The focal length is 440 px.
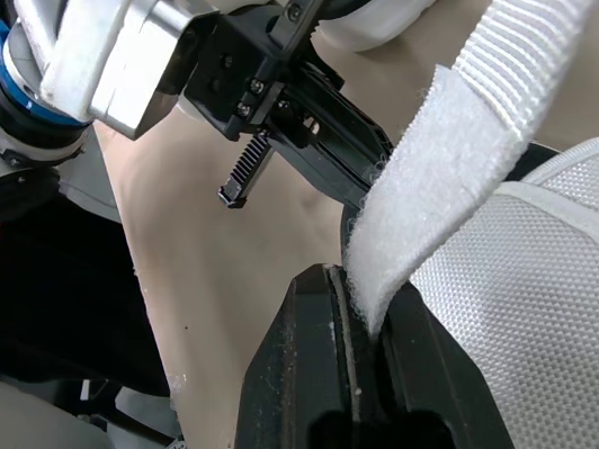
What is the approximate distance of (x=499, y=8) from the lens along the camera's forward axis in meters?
0.060

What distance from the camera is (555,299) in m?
0.115

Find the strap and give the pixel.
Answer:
(453,153)

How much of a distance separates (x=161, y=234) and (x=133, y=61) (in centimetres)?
20.8

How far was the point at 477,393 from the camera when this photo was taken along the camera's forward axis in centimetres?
6.0

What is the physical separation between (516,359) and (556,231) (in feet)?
0.129

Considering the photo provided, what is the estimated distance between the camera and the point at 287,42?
0.159 meters

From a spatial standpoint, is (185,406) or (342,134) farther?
(185,406)

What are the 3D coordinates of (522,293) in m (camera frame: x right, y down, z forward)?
(0.062, 0.019, 0.121)

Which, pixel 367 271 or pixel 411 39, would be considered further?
pixel 411 39

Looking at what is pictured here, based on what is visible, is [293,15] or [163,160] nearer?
[293,15]

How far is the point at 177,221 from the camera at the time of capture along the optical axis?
0.306 meters

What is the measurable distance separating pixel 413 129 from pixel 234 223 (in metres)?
0.208

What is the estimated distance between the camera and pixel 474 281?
0.427ft

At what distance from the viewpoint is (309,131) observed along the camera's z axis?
0.559ft

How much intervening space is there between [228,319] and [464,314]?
15.2 centimetres

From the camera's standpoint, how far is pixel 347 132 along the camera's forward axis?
16.1 cm

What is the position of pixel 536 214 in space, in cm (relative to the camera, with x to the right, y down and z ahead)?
(7.1, -0.3, 13.0)
